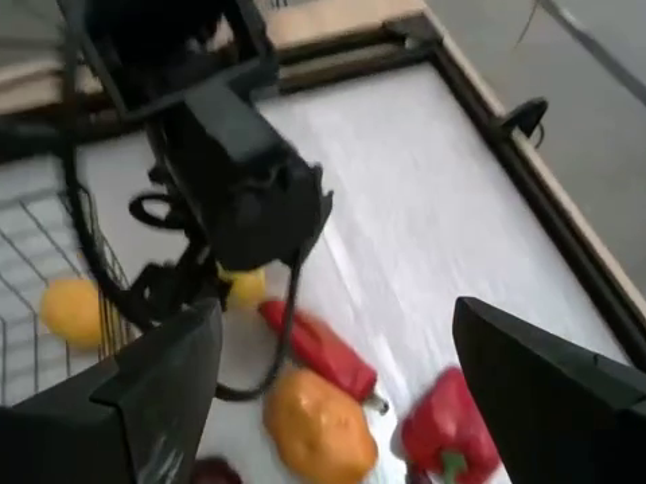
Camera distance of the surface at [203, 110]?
7.7 inches

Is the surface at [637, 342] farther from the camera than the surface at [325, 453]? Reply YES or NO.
YES

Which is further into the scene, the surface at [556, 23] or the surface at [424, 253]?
The surface at [556, 23]

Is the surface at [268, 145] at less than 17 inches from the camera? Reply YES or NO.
YES

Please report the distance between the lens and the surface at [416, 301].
16.3 inches

